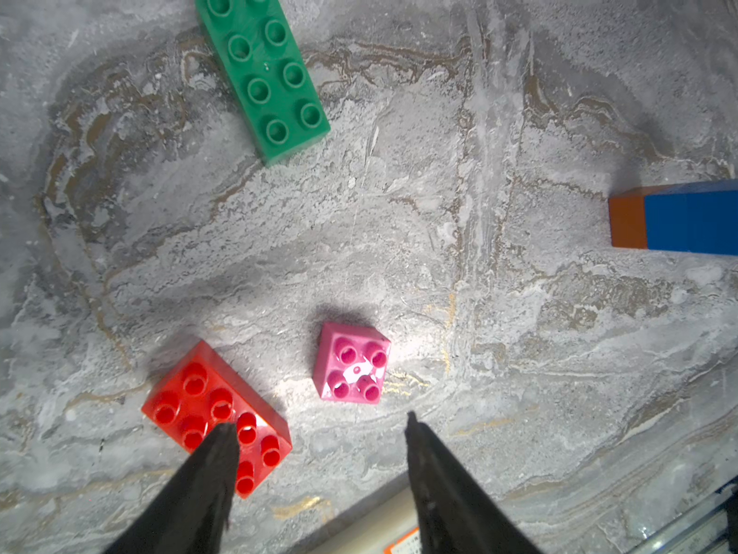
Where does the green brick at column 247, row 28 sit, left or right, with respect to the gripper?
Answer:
left
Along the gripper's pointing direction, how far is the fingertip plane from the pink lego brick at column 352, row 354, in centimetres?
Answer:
around 5.3 centimetres
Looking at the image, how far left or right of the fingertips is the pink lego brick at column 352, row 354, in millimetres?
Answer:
right by 14 millimetres
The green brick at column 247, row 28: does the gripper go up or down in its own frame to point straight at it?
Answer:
up
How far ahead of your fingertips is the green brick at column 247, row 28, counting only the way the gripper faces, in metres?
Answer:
around 0.094 metres
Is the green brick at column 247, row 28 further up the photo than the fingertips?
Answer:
yes
